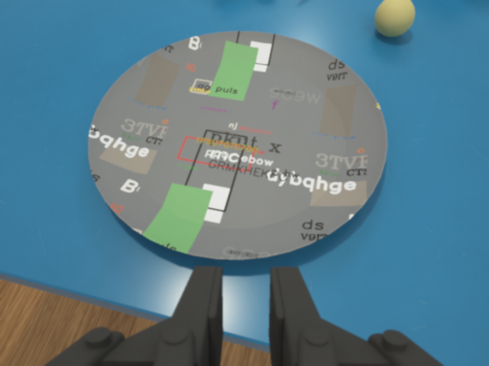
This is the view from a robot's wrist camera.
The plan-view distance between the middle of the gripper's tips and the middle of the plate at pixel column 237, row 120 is 0.200m.
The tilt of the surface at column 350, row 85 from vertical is 62°.
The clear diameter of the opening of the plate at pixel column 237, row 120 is 0.265m.
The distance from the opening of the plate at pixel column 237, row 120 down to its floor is 0.016m.
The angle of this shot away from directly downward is 33°.
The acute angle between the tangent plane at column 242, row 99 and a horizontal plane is 0°.
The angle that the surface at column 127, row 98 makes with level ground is 26°.
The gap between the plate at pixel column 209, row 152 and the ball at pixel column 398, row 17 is 0.082m.
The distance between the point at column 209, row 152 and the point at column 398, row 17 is 0.259m.
